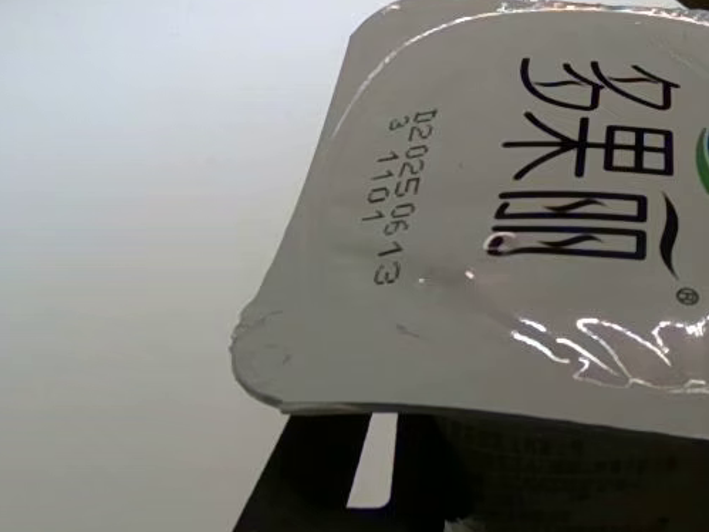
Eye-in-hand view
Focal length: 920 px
So how far away from us is the spot at (49,275) in this picture, in inches? -> 8.8 inches
Need depth of the spot at (208,525) from the camera. Report lengths in inches. -> 6.4 inches
Depth difference? the spot at (120,296) vs. the spot at (111,433). Report lengths in inches. -> 1.1 inches
distance from camera to the spot at (213,270), in inches? -> 8.4 inches
How far into the scene is the spot at (60,216), counting from the camera, in inches? -> 9.4 inches
Report the depth value at the spot at (134,181). Report lengths in inches. -> 9.6 inches
Roughly how far is the spot at (120,296) from the spot at (60,216) in the actual scene, in inches? -> 1.5 inches
